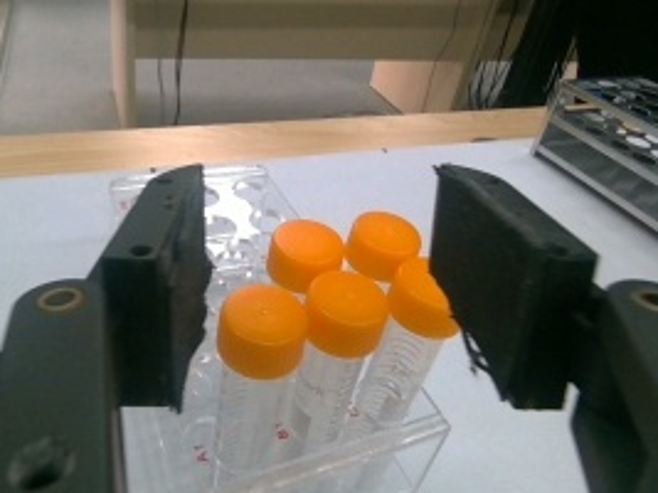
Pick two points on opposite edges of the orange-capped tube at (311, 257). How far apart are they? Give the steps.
Real span ≈ 2.0 cm
Opposite edges: (269, 249), (341, 263)
Apparent span = √((341 − 269)² + (263 − 249)²) = 73 px
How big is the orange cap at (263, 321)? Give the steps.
Real span ≈ 2.2 cm
Opposite edges: (256, 378), (268, 285)
Apparent span = √((268 − 256)² + (378 − 285)²) = 94 px
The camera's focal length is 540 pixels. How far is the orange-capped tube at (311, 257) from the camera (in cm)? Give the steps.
Depth = focal length × real span / apparent span = 540 × 2.0 / 73 = 14.8 cm
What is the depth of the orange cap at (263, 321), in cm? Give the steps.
Depth = focal length × real span / apparent span = 540 × 2.2 / 94 = 12.6 cm
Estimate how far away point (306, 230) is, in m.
0.152
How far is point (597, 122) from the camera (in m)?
0.445
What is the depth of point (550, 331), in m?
0.071
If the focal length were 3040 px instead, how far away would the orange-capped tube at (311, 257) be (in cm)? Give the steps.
Depth = focal length × real span / apparent span = 3040 × 2.0 / 73 = 83.3 cm
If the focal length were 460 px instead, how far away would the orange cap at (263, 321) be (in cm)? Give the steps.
Depth = focal length × real span / apparent span = 460 × 2.2 / 94 = 10.8 cm
